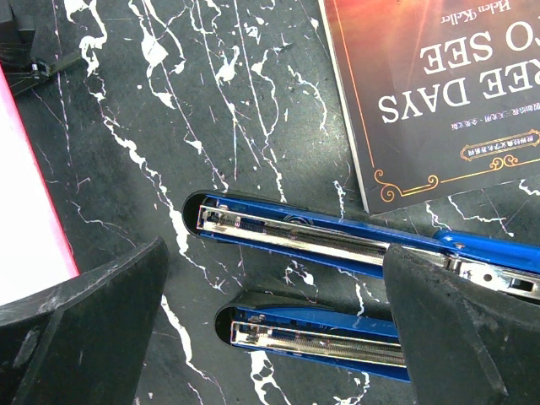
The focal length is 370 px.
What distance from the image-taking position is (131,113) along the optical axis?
0.23 m

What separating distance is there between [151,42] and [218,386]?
0.22m

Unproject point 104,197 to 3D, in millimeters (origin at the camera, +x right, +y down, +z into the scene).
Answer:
(-107, -4, 238)

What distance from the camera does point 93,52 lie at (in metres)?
0.23

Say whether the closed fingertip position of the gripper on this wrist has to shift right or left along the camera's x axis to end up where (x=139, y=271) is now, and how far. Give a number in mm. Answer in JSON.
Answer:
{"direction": "left", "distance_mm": 45}

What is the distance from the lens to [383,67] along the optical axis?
180 mm

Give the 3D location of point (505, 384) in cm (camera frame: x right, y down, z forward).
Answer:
(4.5, 3.5, 6.8)

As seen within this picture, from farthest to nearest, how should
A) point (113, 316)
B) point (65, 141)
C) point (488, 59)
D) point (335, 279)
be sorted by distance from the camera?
point (65, 141) > point (335, 279) > point (488, 59) > point (113, 316)

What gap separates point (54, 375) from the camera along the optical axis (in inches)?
3.01

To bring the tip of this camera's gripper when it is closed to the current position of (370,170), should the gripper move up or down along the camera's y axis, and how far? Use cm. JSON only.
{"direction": "up", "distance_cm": 3.5}

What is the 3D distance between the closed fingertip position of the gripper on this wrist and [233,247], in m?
0.08

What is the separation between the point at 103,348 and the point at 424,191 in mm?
157

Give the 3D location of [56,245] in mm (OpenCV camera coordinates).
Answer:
(-116, 23, 200)

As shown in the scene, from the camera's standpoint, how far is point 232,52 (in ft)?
0.69

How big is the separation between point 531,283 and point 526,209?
0.04 meters

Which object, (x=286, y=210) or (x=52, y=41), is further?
(x=52, y=41)

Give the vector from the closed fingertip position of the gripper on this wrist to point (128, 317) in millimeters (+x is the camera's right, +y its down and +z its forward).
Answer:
(-45, 17, -36)

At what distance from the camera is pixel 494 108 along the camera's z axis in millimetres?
178

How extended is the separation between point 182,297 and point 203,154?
92mm

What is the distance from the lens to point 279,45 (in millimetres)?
206

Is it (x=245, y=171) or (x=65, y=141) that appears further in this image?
(x=65, y=141)

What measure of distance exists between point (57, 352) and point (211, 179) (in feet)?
0.50

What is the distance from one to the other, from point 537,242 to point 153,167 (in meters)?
0.22

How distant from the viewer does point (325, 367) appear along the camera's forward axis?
8.70 inches

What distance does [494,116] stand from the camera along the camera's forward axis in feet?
0.58

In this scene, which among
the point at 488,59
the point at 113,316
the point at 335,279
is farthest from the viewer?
the point at 335,279

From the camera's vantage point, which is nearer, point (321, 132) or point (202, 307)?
point (321, 132)
